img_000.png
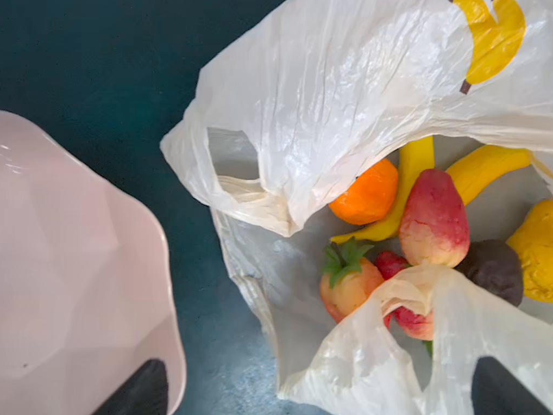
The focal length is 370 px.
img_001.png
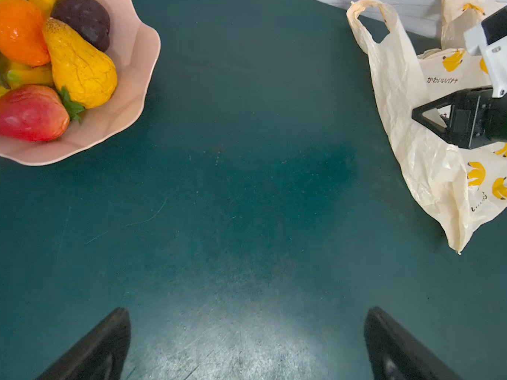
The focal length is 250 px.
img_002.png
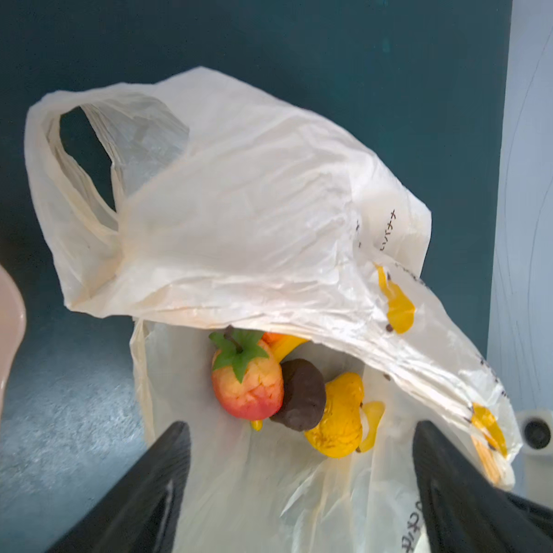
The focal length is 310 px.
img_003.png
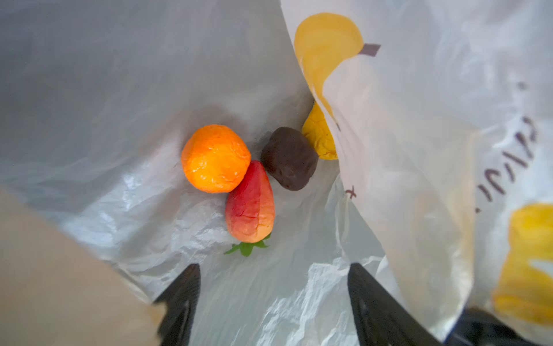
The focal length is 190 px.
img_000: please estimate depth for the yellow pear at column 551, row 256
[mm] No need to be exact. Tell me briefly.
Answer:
About 301 mm from the camera.
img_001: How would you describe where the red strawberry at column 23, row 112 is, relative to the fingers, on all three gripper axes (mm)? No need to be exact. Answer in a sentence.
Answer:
Travel 216 mm to the left, 39 mm up and 189 mm forward.
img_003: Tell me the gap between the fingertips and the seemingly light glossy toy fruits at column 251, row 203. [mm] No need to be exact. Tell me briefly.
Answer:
About 91 mm straight-line.
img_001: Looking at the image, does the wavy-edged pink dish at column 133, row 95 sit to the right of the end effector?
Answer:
no
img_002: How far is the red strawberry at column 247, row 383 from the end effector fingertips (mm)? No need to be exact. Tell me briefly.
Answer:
Around 159 mm, I'd say.
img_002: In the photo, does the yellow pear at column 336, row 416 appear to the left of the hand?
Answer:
no
